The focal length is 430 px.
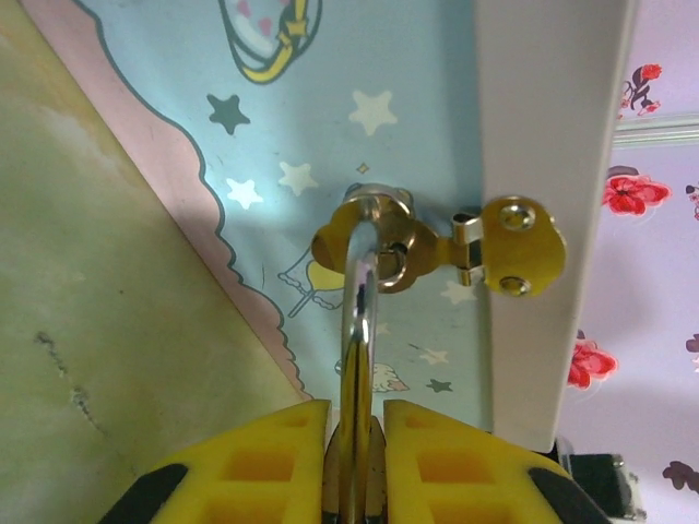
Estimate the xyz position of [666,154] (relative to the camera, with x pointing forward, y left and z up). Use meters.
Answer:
(0.670, -0.500, 0.169)

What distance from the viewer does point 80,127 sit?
2.67 inches

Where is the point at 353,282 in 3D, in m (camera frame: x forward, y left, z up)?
(0.067, -0.001, -0.003)

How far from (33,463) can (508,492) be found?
0.225 feet

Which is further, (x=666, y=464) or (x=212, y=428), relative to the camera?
(x=666, y=464)

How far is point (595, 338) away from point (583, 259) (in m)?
0.635

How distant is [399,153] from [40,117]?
2.08 inches

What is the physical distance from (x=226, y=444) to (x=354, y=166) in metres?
0.051

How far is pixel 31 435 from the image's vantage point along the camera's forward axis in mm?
62

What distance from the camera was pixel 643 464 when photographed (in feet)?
1.774

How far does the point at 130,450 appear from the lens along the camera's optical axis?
78 millimetres

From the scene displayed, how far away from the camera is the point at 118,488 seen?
76 millimetres

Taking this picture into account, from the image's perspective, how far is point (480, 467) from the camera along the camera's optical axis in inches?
2.71

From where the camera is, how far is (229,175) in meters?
0.076

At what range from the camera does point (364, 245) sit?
0.068m

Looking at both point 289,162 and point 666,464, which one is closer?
point 289,162

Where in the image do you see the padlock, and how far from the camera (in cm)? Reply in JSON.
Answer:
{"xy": [357, 283], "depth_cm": 6.6}

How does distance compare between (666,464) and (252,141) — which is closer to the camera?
(252,141)
